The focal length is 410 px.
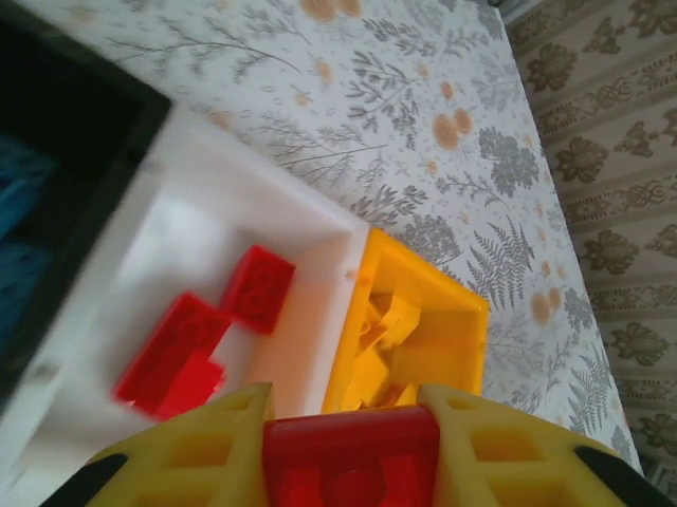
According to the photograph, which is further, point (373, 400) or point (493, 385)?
point (493, 385)

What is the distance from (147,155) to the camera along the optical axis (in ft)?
0.576

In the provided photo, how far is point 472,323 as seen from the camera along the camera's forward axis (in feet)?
0.967

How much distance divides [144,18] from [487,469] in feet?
1.036

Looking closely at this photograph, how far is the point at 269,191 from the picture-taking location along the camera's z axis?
0.219 m

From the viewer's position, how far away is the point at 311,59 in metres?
0.347

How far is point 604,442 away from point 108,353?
1.930ft

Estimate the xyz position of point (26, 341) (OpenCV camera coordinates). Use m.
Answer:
(-0.108, 0.030, 0.139)

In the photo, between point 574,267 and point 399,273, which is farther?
point 574,267

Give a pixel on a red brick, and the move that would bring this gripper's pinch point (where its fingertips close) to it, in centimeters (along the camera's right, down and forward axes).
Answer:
(351, 465), offset (0.0, 0.4, -2.0)

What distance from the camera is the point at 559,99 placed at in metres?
0.592

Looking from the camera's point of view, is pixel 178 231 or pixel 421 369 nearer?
pixel 178 231

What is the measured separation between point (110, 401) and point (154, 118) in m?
0.147

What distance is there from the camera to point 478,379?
0.282m

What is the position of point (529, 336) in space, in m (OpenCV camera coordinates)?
(0.213, 0.094, 0.466)

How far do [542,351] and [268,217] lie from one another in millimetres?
386

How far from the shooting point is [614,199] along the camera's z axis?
1.864ft

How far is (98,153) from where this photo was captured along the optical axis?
0.709 ft
